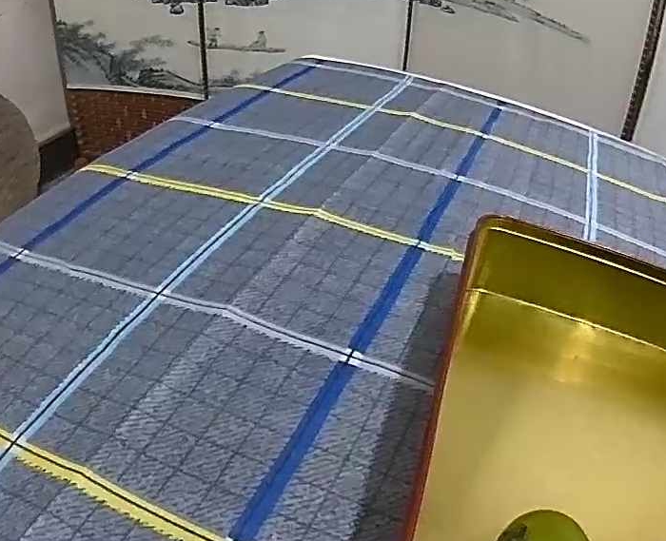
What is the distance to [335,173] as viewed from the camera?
0.416 metres

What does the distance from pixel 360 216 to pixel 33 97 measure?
4.992 ft

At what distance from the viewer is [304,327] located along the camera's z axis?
0.277m

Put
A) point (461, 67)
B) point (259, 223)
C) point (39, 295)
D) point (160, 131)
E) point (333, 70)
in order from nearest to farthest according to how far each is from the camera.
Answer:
point (39, 295) < point (259, 223) < point (160, 131) < point (333, 70) < point (461, 67)

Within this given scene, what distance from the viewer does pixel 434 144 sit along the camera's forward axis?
0.480m

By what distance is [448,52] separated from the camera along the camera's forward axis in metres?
1.085

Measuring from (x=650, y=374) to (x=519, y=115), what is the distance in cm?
37.7

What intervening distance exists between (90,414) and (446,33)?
3.456 feet

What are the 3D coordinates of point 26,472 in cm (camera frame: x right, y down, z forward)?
(-11.9, 7.4, 19.4)

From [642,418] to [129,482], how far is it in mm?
233

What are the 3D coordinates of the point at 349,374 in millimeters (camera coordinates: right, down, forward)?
(7, 45, 253)

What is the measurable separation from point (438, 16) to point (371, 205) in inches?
33.55

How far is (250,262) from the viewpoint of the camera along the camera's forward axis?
0.315 meters

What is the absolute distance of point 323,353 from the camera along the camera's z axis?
264mm

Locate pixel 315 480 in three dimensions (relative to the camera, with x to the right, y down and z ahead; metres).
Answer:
(-0.006, 0.077, 0.206)

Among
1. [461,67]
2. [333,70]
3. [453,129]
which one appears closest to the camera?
[453,129]

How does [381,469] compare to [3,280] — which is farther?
[3,280]

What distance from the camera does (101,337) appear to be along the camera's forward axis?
0.858 feet

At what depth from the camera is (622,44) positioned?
0.817 metres

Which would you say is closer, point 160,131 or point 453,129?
point 160,131

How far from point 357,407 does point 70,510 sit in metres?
0.122

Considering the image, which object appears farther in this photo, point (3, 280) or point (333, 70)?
point (333, 70)

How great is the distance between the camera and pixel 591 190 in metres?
0.453
